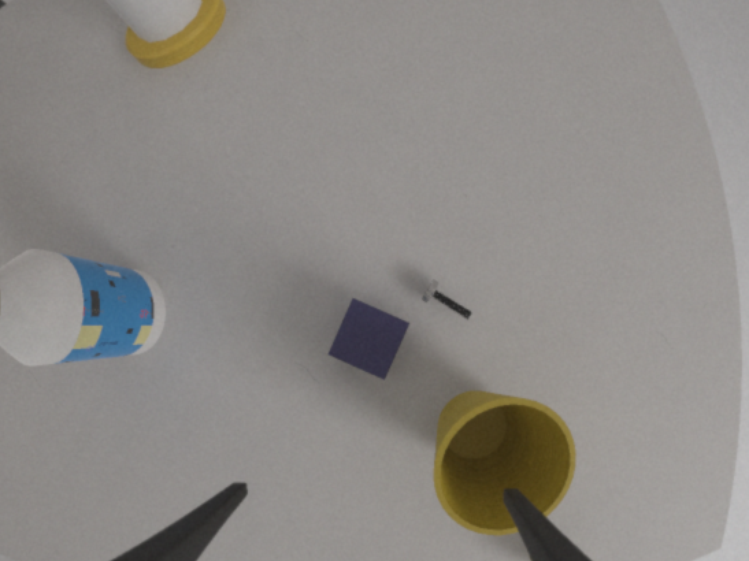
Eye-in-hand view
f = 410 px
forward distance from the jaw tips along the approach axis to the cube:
8.4 cm
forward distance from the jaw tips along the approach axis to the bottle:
1.3 cm
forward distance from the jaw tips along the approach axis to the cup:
10.0 cm
